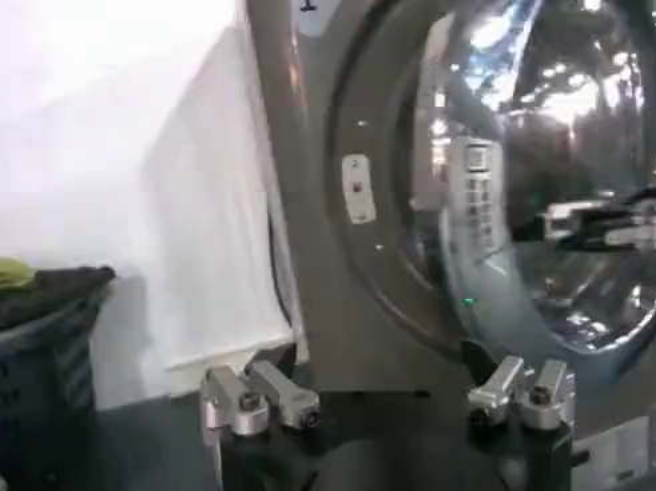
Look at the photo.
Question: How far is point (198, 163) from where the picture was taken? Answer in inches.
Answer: 45.9in.

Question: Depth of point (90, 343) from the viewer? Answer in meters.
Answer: 1.177m.

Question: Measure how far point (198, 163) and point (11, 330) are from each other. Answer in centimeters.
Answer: 54.5cm.

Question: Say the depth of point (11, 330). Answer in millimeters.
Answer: 847mm.

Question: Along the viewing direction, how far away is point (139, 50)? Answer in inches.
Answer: 43.2in.

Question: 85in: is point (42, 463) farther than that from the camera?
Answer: No.

